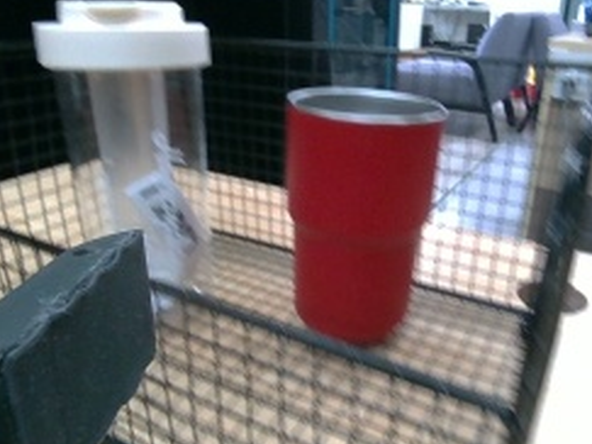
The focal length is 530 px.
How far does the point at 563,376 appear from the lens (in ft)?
0.936

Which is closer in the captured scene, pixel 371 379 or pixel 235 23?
pixel 371 379

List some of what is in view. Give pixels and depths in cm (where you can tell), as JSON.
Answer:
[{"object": "basket", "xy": [520, 401]}, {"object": "red cup", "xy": [361, 218], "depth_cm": 26.5}]

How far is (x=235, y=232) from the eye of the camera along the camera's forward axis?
464 mm

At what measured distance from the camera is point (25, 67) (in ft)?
4.188

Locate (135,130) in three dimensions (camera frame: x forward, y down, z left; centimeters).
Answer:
(27.7, -4.6, 8.0)

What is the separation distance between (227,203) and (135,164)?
25.6 centimetres

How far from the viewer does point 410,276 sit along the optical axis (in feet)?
0.997

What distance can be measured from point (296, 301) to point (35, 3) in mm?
1225

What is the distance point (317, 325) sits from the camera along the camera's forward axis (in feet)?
1.031

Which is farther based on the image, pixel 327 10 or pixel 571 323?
pixel 327 10

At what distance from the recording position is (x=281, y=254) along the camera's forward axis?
42.9 centimetres

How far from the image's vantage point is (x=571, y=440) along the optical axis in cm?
24.3

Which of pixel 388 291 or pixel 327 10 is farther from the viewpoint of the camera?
pixel 327 10

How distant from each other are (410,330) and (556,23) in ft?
11.633

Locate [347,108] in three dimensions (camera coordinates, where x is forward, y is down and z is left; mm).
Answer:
(315, -68, -31)

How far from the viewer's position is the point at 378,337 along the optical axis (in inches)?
12.45

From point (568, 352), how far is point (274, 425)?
181 millimetres
